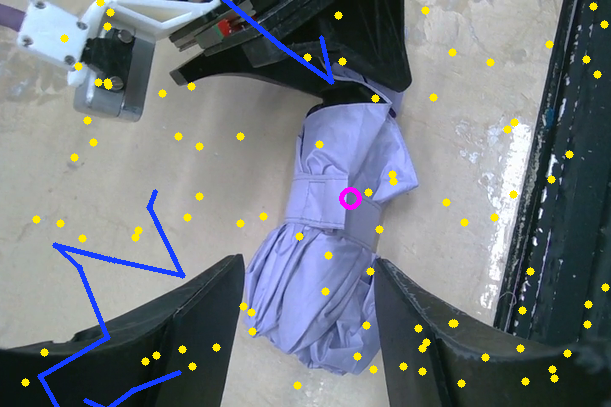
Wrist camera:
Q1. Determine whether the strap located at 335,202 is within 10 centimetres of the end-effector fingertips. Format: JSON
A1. {"estimate": true}

